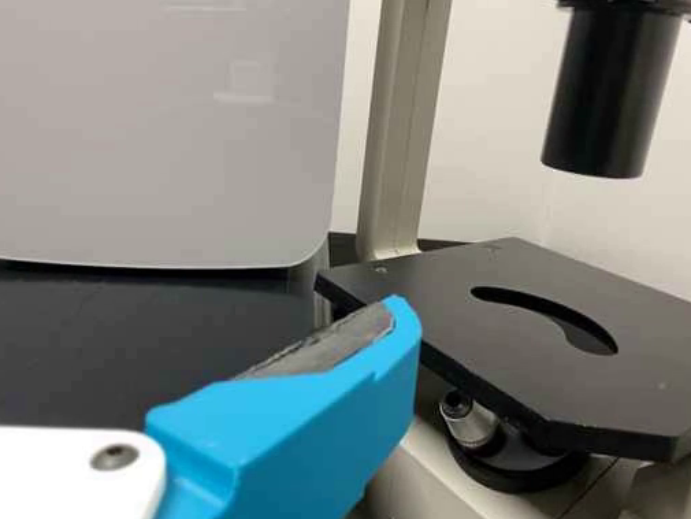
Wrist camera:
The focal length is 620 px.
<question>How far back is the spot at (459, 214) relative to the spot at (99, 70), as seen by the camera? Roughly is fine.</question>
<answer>49 cm</answer>
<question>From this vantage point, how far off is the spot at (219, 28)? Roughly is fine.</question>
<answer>40 cm</answer>
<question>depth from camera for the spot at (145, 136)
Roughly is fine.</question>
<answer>42 cm</answer>
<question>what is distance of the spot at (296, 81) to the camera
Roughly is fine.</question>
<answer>41 cm</answer>
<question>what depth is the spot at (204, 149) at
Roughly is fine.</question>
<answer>43 cm</answer>
